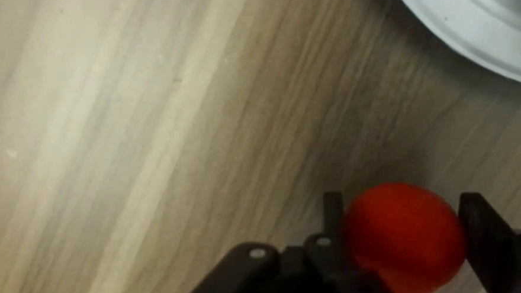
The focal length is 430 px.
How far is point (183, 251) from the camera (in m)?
0.185
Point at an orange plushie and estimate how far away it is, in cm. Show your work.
Location: (402, 228)
Edges: (359, 196), (452, 276)
Apparent size = √((452 − 359)² + (276 − 196)²) = 123 px
Physical size ≈ 4.2 cm
Distance = focal length × physical size / apparent size = 430 × 4.2 / 123 = 14.7 cm
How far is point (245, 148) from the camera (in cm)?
17.4
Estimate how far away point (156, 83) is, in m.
0.162
